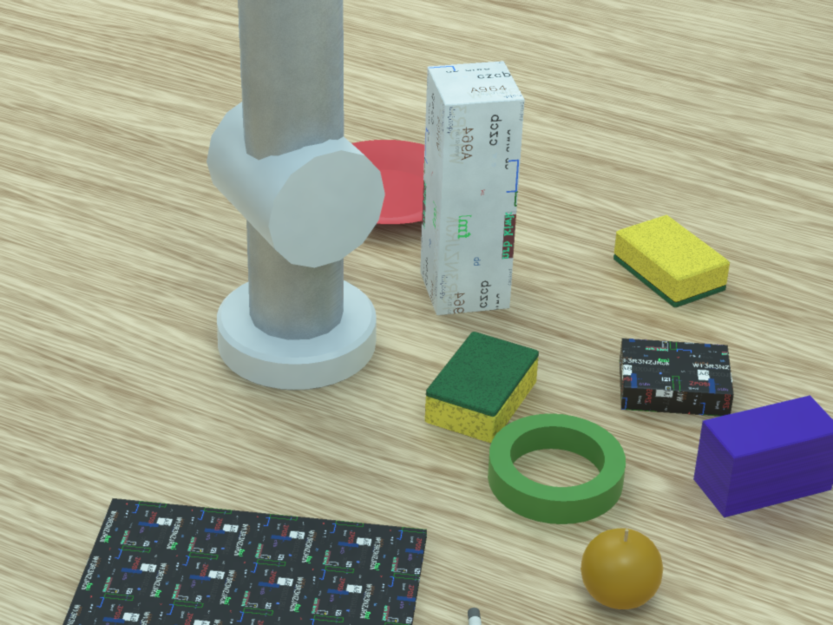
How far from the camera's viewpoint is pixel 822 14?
2144 mm

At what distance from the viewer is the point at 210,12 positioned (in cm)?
209.9

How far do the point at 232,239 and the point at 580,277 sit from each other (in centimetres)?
33.9

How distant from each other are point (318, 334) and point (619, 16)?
80.6 cm

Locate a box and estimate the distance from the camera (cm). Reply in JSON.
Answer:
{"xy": [470, 186], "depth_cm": 151.6}

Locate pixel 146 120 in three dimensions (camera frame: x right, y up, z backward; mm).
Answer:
(-292, 208, -1875)

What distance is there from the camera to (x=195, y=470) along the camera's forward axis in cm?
140.2

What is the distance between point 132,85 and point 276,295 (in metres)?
0.564

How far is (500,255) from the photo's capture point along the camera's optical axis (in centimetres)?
156.5

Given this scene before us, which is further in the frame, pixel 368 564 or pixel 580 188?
pixel 580 188

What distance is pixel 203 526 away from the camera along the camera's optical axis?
1.333 metres

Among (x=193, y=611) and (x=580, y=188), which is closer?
(x=193, y=611)

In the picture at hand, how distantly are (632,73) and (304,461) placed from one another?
784mm

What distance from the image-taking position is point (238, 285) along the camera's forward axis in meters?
1.621

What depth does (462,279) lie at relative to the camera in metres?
1.571

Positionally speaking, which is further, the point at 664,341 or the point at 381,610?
the point at 664,341

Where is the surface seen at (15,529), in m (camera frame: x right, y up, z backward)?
(-0.309, -0.168, -1.338)

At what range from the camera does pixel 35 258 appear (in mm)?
1648
